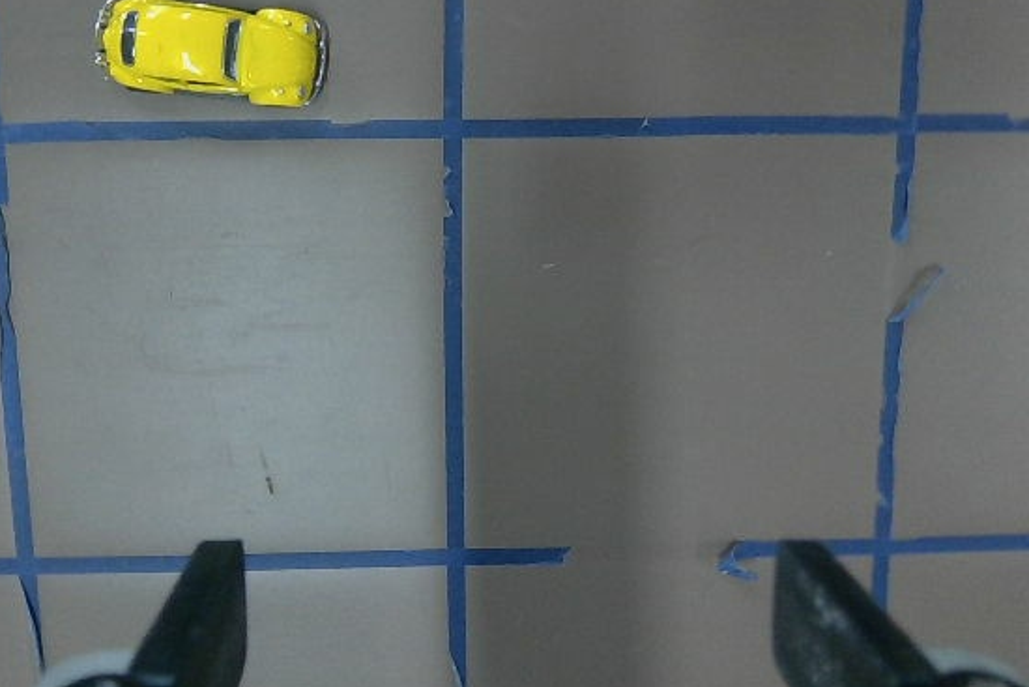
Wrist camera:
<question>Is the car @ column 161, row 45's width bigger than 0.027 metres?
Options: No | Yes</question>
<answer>Yes</answer>
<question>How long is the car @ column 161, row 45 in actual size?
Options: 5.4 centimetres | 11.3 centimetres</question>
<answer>11.3 centimetres</answer>
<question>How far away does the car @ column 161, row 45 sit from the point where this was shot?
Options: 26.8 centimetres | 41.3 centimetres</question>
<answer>41.3 centimetres</answer>
